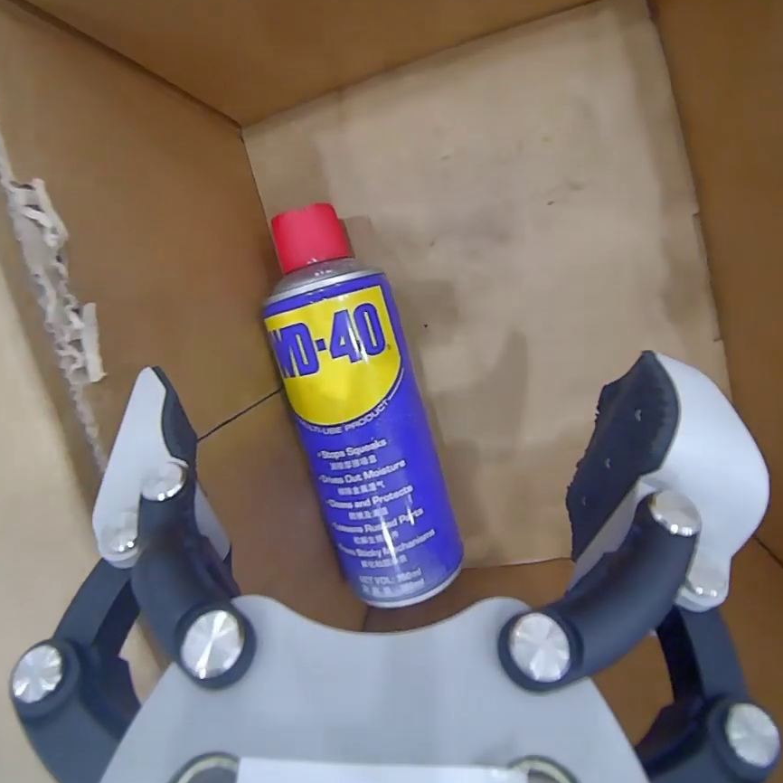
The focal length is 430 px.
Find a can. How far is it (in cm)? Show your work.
Position in the image: (361, 439)
Opposite edges: (299, 209), (415, 604)
Apparent size = √((415 − 299)² + (604 − 209)²) = 412 px
Physical size ≈ 19.4 cm
Depth = focal length × physical size / apparent size = 430 × 19.4 / 412 = 20.2 cm
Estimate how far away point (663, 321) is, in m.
0.218
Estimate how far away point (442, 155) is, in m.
0.225
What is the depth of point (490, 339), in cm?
23.7
